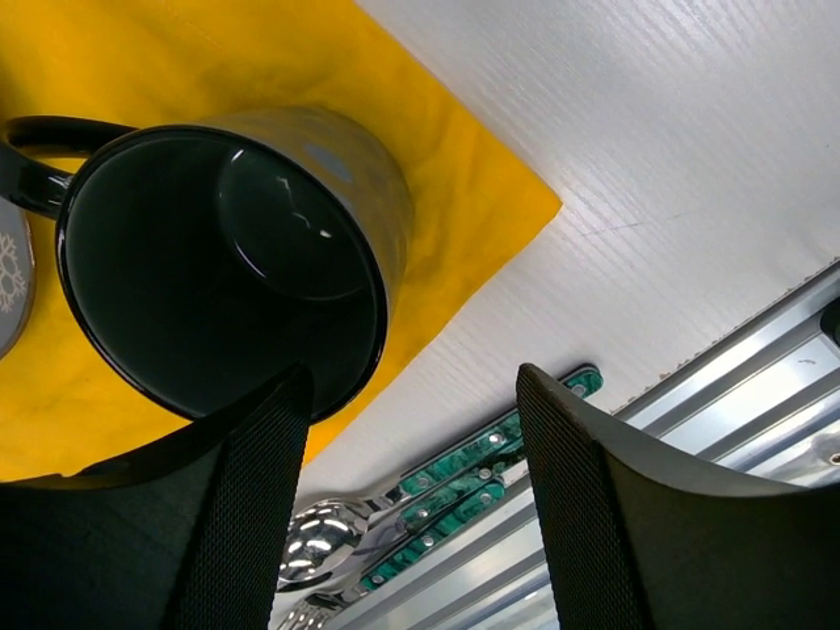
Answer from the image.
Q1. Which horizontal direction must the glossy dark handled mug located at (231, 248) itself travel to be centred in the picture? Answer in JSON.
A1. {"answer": "right"}

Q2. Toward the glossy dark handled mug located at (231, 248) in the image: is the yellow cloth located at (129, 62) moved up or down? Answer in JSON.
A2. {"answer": "down"}

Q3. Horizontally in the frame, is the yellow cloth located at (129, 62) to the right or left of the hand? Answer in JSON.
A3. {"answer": "left"}

